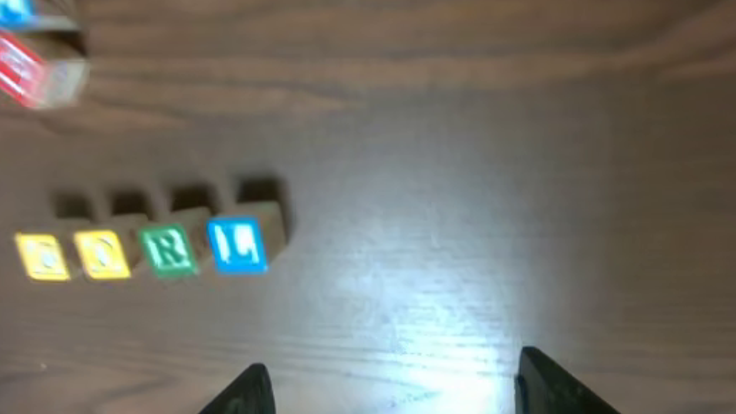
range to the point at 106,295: 32.8cm
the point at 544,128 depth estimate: 22.8cm
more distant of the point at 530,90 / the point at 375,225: the point at 375,225
